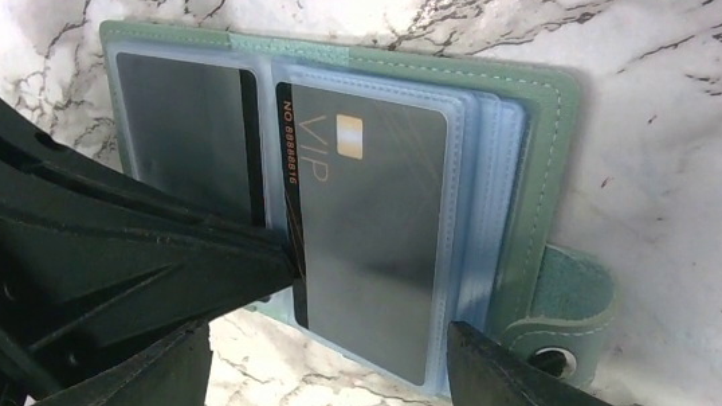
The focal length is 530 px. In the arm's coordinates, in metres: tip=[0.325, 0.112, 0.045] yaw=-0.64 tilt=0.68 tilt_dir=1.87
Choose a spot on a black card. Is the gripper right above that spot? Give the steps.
Black card: at (363, 156)
Where the gripper would land: (366, 299)
Error right in the picture ≈ 0.000 m
Error up in the picture ≈ 0.046 m
Picture right, in the arm's axes = (cos(yaw), sin(yaw)) = (cos(-0.64), sin(-0.64)) = (0.802, -0.597)
Picture up, in the arm's axes = (-sin(yaw), cos(yaw)) = (0.597, 0.802)
Move = error right × picture right + error up × picture up = 0.000 × (0.802, -0.597) + 0.046 × (0.597, 0.802) = (0.027, 0.037) m
Goal = tip + move = (0.325, 0.112) + (0.027, 0.037) = (0.352, 0.149) m
Length of the move = √(0.027² + 0.037²) = 0.046 m
Lined up (within 0.02 m)? 0.046 ≥ 0.02, so no
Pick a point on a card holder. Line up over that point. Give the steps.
Card holder: at (509, 113)
Where the gripper would land: (366, 299)
Error right in the picture ≈ 0.037 m
Error up in the picture ≈ 0.060 m
Picture right, in the arm's axes = (cos(yaw), sin(yaw)) = (cos(-0.64), sin(-0.64)) = (0.802, -0.597)
Picture up, in the arm's axes = (-sin(yaw), cos(yaw)) = (0.597, 0.802)
Move = error right × picture right + error up × picture up = 0.037 × (0.802, -0.597) + 0.060 × (0.597, 0.802) = (0.065, 0.026) m
Goal = tip + move = (0.325, 0.112) + (0.065, 0.026) = (0.390, 0.138) m
Length of the move = √(0.065² + 0.026²) = 0.070 m
Lined up before the move (within 0.02 m)? 0.070 ≥ 0.02, so no
